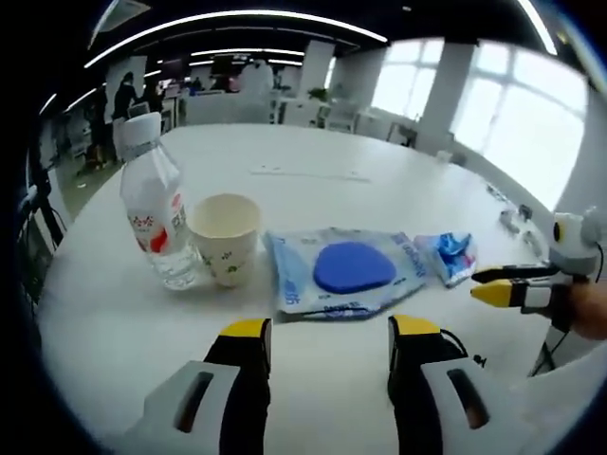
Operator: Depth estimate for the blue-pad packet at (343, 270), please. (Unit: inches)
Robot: 9.3 inches
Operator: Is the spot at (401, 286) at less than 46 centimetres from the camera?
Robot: yes
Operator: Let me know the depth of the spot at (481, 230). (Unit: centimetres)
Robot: 46.0 centimetres
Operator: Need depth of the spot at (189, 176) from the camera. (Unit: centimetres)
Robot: 35.9 centimetres
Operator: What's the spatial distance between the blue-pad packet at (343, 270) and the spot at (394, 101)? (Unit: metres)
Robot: 3.990 metres
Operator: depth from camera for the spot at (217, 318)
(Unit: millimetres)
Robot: 168 millimetres
